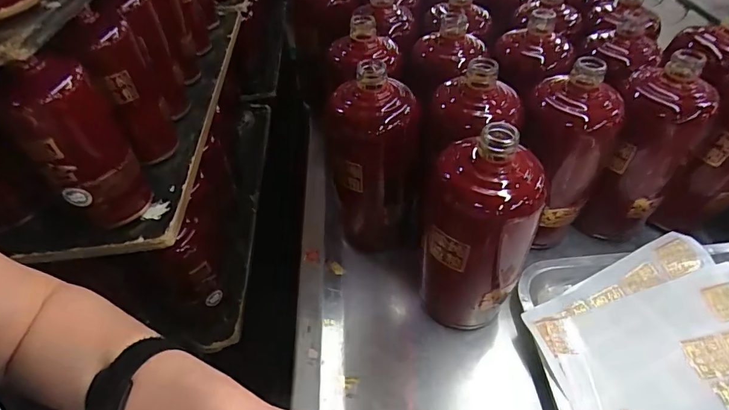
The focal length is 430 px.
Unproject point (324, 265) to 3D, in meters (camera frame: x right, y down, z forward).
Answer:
(-0.040, 0.061, 0.439)

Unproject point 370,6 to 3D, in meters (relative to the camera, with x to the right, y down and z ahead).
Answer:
(0.007, -0.227, 0.497)

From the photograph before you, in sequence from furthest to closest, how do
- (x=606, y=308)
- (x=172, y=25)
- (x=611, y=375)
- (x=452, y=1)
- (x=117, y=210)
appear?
(x=172, y=25) > (x=452, y=1) > (x=117, y=210) > (x=606, y=308) > (x=611, y=375)

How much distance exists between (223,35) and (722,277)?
0.797 metres

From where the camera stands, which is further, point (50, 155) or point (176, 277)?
point (176, 277)

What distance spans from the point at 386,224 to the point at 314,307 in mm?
108

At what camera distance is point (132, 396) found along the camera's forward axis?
0.841 feet

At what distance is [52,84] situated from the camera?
36.8 cm

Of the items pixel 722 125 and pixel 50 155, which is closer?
pixel 50 155

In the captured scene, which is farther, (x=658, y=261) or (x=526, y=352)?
(x=658, y=261)

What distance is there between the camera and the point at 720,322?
1.259 feet

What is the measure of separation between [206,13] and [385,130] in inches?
21.19

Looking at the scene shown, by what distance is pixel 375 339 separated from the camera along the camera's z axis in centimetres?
39.3

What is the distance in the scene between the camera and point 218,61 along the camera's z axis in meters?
0.739

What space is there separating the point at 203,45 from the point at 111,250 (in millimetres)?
397

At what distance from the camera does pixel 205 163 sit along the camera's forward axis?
616 mm

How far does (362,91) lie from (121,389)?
0.876 ft

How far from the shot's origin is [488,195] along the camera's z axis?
0.288 meters

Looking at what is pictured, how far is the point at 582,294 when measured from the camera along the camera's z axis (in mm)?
409

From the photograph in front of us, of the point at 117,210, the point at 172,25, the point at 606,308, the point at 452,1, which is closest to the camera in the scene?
the point at 606,308

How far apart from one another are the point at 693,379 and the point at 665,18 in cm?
78.1

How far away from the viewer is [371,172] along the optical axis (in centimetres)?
38.7

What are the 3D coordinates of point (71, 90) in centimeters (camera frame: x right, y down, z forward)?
(-25.5, -10.0, 38.0)
